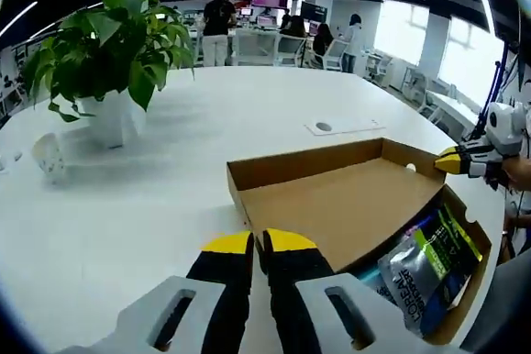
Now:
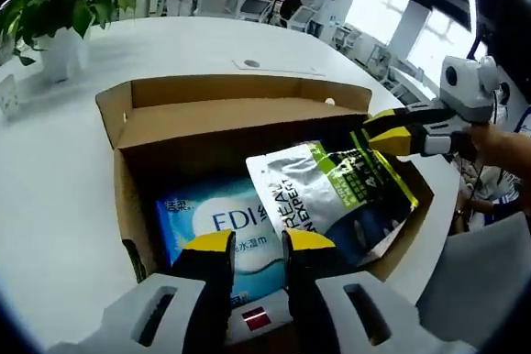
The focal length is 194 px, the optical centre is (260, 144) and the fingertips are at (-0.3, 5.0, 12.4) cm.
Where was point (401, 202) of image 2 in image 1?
[472, 261]
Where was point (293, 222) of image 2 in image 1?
[410, 300]
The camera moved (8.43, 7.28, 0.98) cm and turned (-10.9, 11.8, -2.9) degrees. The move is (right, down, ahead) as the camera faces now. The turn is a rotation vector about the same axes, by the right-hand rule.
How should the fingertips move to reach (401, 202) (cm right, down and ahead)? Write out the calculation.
In image 1: (472, 261)
Lens distortion: too large to triangulate
Estimated depth ≈ 15.9 cm
Right of the camera ≈ 14.9 cm
Down from the camera ≈ 6.1 cm
Offset = (right, down, depth) − fingertips = (14.9, 6.1, 15.9) − (-0.3, 5.0, 12.4) = (15.2, 1.1, 3.5) cm
If I closed now, would that point be between the fingertips? no
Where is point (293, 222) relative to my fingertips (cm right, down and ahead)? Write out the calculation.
In image 1: (410, 300)
Lens distortion: too large to triangulate
Estimated depth ≈ 13.5 cm
Right of the camera ≈ 2.5 cm
Down from the camera ≈ 5.8 cm
Offset = (right, down, depth) − fingertips = (2.5, 5.8, 13.5) − (-0.3, 5.0, 12.4) = (2.8, 0.8, 1.1) cm
If I closed now, would that point be between the fingertips? maybe
